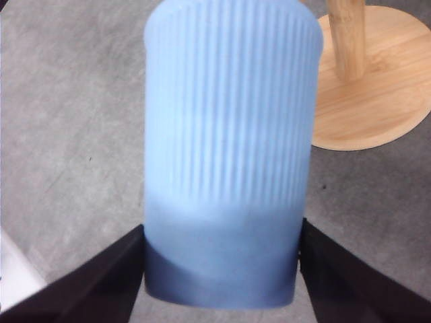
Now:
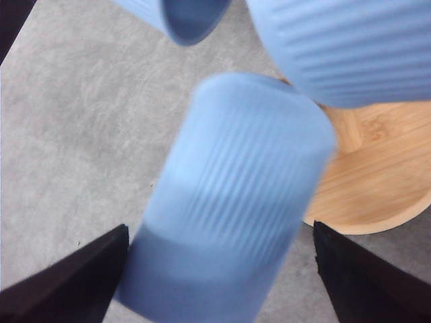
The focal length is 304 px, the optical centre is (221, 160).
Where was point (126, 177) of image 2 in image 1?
[139, 101]
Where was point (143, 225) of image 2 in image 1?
moved
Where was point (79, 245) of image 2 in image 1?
[91, 160]
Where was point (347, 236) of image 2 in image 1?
[340, 153]
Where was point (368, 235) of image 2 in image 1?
[357, 152]
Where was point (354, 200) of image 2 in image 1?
[350, 120]
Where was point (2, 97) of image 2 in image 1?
[14, 25]
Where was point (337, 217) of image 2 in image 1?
[333, 135]
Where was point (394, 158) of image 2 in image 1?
[389, 86]
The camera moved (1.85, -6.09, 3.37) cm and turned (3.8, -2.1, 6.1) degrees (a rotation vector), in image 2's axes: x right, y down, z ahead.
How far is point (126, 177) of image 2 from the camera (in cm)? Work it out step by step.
In image 1: (139, 101)
Lens distortion: small
With the camera's turn undone = (139, 101) rotated by (-3.8, 2.1, -6.1) degrees = (147, 130)
Shift in y = 130 - 177 = -47 px
Pixels from centre = 130 - 160 = -30 px
Depth = (focal length * move down - pixels from centre * move ahead) / shift = (304 * (-6.09) - (-30) * 3.37) / (-47) = (-1851.36 - (-101.1)) / (-47) = -1750.26 / (-47) = 37.2 cm
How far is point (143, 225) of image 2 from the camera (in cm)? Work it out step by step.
In image 1: it moved, so can't triangulate
Estimated depth ≈ 11.6 cm
